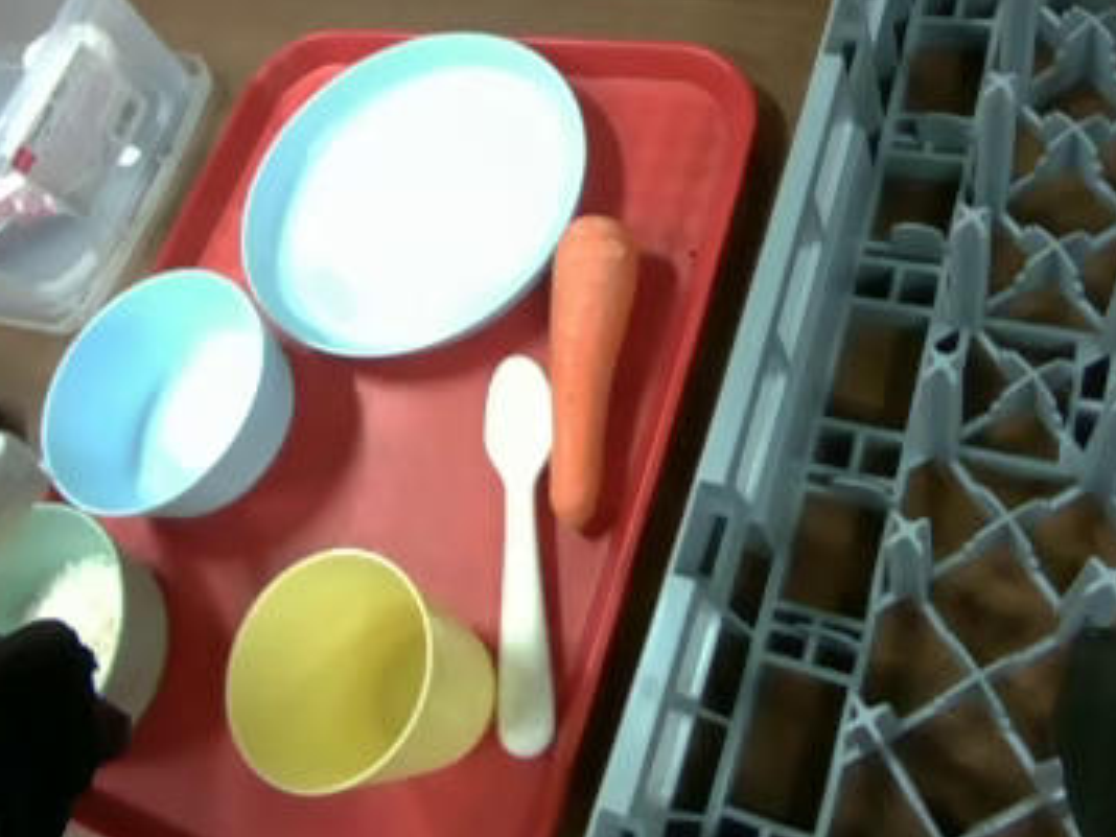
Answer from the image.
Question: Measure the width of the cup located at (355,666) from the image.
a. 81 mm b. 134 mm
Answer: a

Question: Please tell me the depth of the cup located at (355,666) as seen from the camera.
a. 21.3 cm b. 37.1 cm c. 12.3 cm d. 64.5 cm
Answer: b

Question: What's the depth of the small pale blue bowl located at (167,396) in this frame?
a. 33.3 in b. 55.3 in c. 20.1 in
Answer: c

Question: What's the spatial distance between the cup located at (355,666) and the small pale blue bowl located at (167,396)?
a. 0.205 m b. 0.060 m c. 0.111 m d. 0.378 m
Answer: a

